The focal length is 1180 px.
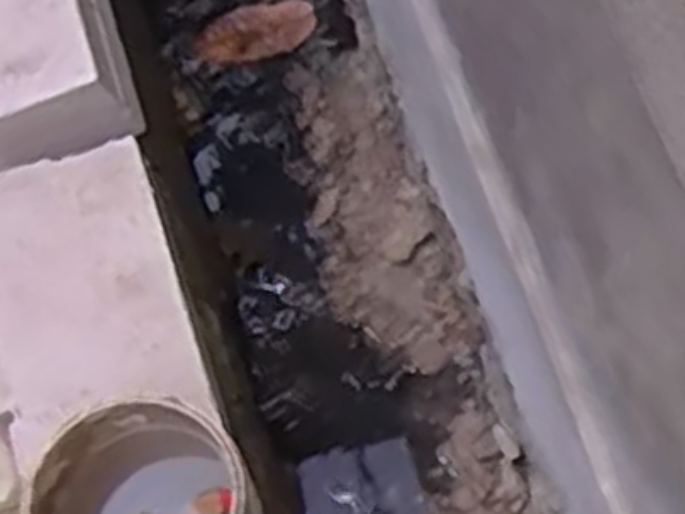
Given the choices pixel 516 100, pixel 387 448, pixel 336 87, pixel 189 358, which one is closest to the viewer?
pixel 516 100

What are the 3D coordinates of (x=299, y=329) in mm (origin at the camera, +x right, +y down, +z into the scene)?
(-62, 105, 1713)

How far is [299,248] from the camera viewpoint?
174.2cm

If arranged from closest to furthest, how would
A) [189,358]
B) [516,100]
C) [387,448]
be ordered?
[516,100]
[189,358]
[387,448]

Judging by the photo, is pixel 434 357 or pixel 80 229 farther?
pixel 434 357

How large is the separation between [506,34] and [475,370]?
2.508 feet

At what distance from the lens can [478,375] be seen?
1.639 meters

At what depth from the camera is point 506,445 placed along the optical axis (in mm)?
1602

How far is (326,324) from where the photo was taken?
5.617ft

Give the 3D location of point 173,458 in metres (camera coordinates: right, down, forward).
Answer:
(-0.162, 0.194, 1.144)

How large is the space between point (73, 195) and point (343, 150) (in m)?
0.604

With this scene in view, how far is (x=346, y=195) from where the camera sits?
1766 millimetres

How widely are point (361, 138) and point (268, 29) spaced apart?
0.237 metres

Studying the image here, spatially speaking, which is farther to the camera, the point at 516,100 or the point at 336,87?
the point at 336,87

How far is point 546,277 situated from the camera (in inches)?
39.72

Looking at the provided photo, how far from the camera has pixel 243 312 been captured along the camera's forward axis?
172.0cm

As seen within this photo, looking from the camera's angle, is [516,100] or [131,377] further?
[131,377]

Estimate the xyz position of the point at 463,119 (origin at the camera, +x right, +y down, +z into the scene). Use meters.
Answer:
(0.119, -0.134, 1.157)

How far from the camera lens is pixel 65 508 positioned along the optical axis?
3.672ft

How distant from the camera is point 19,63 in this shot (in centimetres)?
131.7

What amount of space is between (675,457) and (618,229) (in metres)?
0.159

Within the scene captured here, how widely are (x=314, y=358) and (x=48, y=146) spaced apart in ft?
1.693

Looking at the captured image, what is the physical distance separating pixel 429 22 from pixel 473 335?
1.930ft
